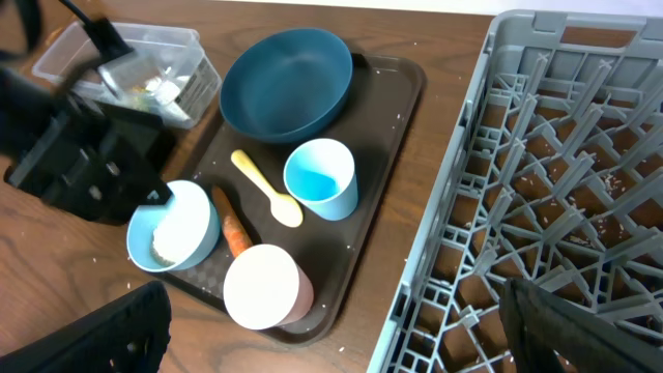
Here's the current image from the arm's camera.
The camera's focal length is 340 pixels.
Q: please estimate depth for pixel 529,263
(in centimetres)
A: 33.1 cm
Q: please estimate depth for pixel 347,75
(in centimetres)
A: 46.2 cm
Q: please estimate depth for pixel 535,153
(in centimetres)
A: 38.3 cm
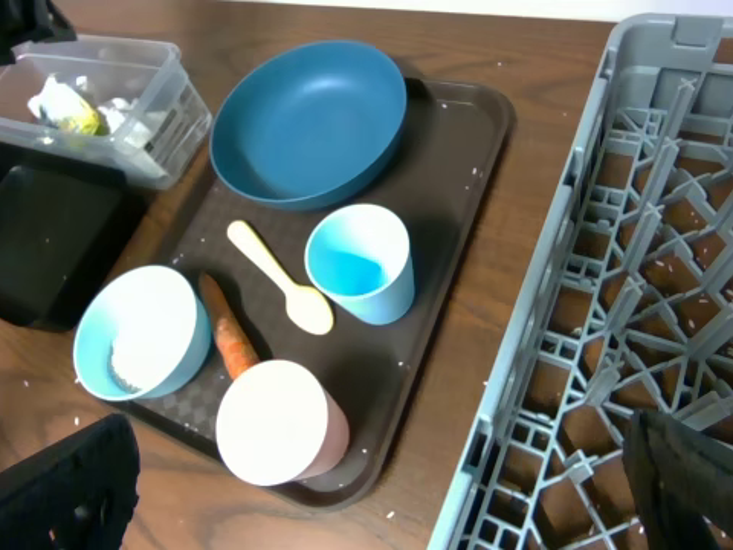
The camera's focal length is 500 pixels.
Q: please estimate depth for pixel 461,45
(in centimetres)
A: 53.1 cm
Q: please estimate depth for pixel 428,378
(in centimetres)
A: 38.7 cm
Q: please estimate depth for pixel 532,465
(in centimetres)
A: 33.4 cm
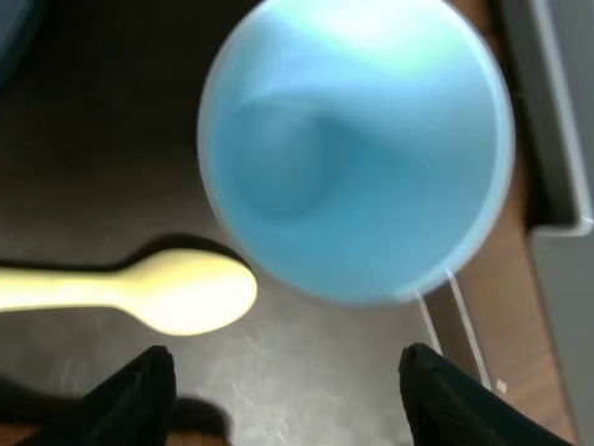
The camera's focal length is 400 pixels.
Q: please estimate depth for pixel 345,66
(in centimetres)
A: 12.3 cm
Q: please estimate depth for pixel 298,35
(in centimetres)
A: 10.9 cm
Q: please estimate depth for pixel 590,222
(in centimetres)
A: 17.8 cm
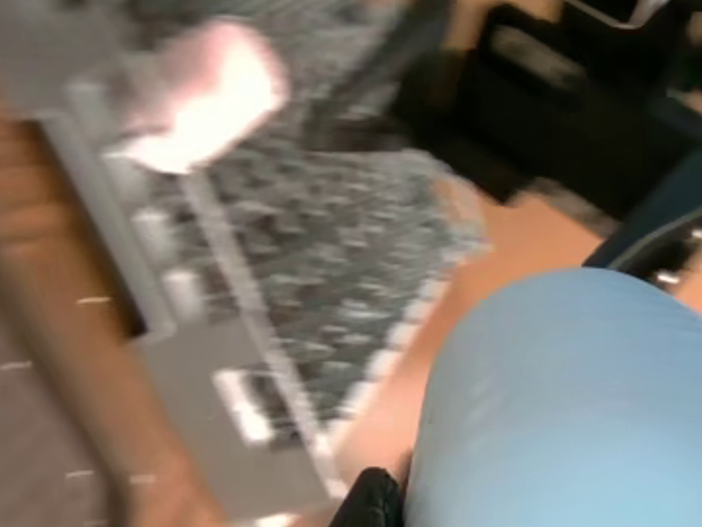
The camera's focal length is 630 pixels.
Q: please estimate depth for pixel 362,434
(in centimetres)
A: 64.8 cm
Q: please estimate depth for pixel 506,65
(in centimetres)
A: 24.1 cm
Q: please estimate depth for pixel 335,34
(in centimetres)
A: 74.3 cm
